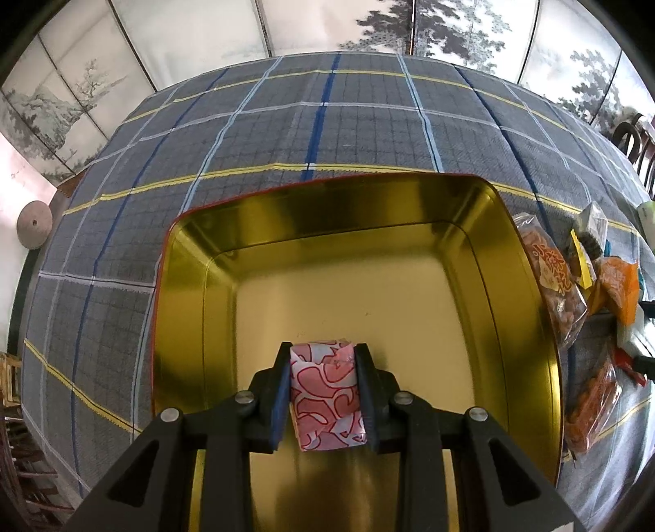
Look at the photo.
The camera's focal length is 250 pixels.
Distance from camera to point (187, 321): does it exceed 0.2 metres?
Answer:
No.
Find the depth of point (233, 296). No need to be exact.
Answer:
16 centimetres.
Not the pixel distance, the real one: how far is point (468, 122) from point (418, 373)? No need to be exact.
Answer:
24 centimetres.
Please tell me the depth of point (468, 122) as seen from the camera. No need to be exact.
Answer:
19 centimetres.
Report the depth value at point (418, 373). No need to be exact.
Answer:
13 centimetres.
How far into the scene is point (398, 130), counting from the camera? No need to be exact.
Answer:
19 centimetres.
